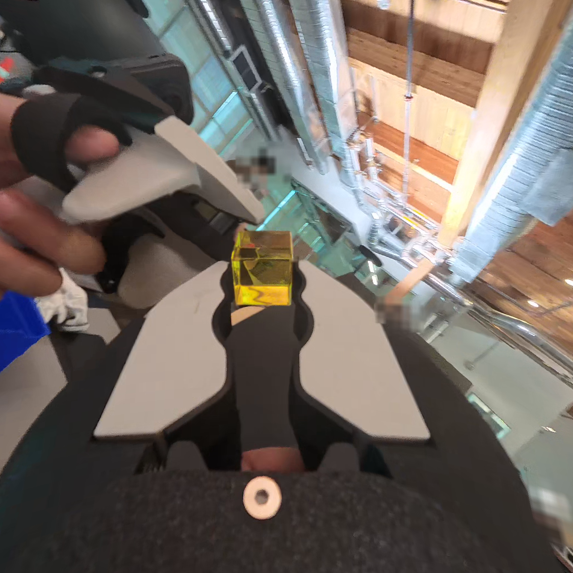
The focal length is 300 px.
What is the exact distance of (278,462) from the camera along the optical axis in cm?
31.9

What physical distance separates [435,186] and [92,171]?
5.339m

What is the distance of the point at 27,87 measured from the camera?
143 millimetres

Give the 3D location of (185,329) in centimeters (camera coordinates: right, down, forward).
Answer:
(-3.0, 1.3, 8.6)

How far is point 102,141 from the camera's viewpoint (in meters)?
0.113

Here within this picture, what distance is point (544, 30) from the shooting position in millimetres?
1761

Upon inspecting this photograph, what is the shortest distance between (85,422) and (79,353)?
1.967 feet

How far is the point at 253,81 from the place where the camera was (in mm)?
4945

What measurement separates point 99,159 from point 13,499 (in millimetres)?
113

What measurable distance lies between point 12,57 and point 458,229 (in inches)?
201.44

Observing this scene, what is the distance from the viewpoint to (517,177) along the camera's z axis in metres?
2.242

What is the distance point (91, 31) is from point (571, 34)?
361.0 cm

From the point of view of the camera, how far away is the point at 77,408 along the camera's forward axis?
63 millimetres

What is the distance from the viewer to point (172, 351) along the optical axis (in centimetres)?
7.9

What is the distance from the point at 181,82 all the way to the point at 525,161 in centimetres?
257.4

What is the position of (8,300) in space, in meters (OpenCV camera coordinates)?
(-0.404, 0.020, 0.410)

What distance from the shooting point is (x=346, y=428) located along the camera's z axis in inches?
2.56

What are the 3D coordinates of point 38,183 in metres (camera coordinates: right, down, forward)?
(-0.116, -0.048, 0.133)
